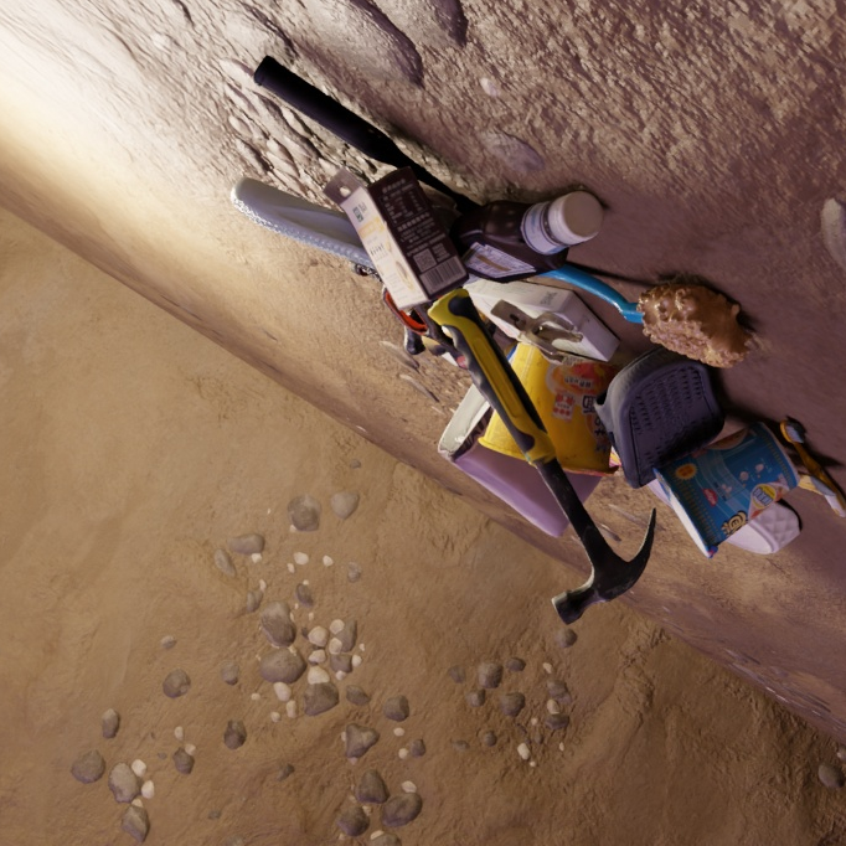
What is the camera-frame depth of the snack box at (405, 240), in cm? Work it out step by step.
Edge pixels: (346, 170), (429, 303)
True size across the line of sight ≈ 13.1 cm
Size in pixels = √((429 − 346)² + (303 − 170)²) = 157 px
Focal length ≈ 1140 px
Depth = focal length × true size ÷ size in pixels = 1140 × 13.1 ÷ 157 = 95.1 cm
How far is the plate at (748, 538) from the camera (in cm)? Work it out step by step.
Edge pixels: (650, 490), (799, 517)
True size across the line of sight ≈ 18.0 cm
Size in pixels = √((799 − 650)² + (517 − 490)²) = 151 px
Depth = focal length × true size ÷ size in pixels = 1140 × 18.0 ÷ 151 = 135.9 cm
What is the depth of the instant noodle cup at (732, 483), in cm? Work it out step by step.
Edge pixels: (683, 527), (795, 465)
True size across the line of sight ≈ 11.8 cm
Size in pixels = √((795 − 683)² + (527 − 465)²) = 128 px
Depth = focal length × true size ÷ size in pixels = 1140 × 11.8 ÷ 128 = 105.1 cm
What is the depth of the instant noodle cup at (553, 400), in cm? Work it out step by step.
Edge pixels: (479, 436), (614, 471)
True size across the line of sight ≈ 13.9 cm
Size in pixels = √((614 − 479)² + (471 − 436)²) = 139 px
Depth = focal length × true size ÷ size in pixels = 1140 × 13.9 ÷ 139 = 114.0 cm
